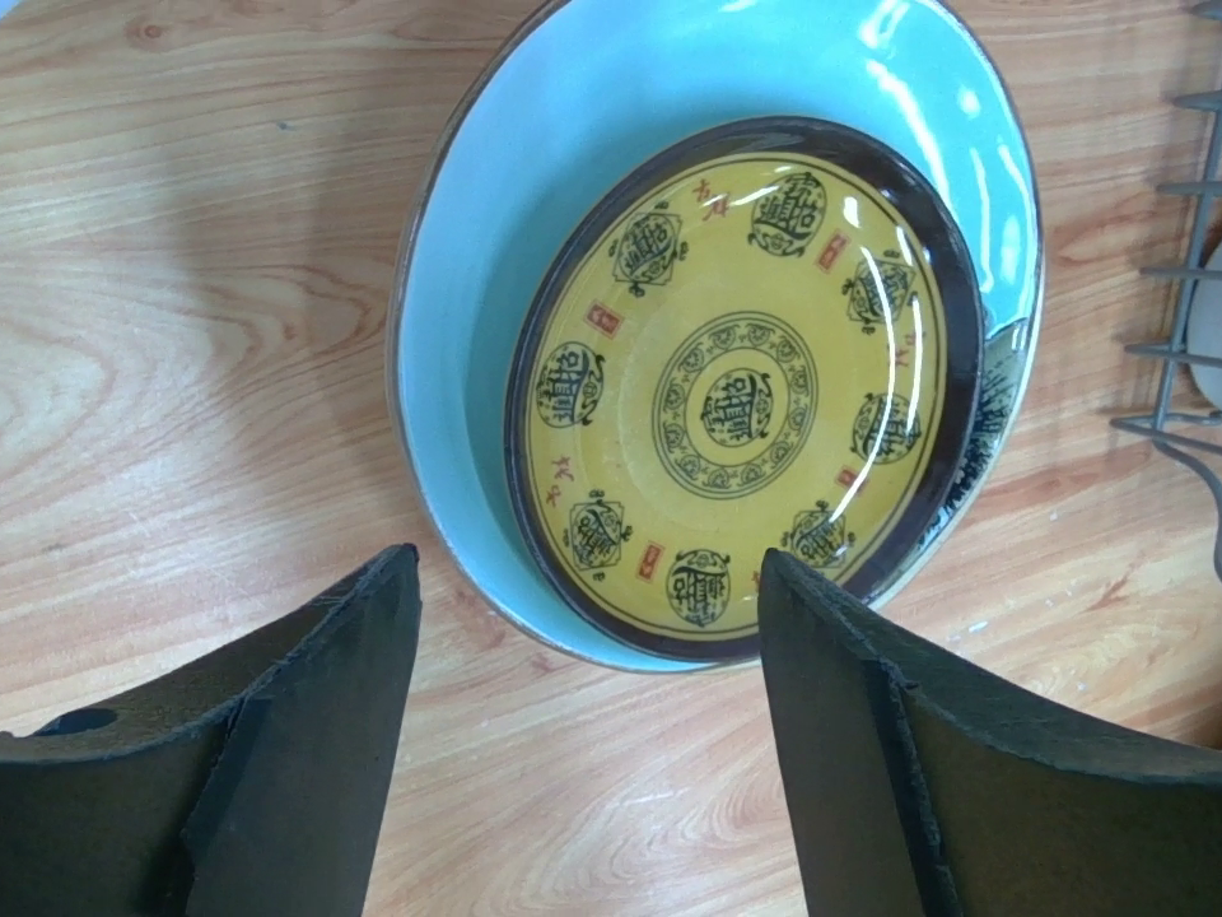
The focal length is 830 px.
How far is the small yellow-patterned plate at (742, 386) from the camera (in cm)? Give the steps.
True span ≈ 15.0 cm
Edges: (640, 648), (848, 128)
Span in pixels = √((848 - 640)² + (648 - 128)²) = 560 px
Depth = focal length · true span / span in pixels = 830 · 15.0 / 560 = 22.2 cm
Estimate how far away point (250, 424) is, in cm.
21.9
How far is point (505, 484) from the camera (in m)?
0.21
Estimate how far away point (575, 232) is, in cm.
19.4
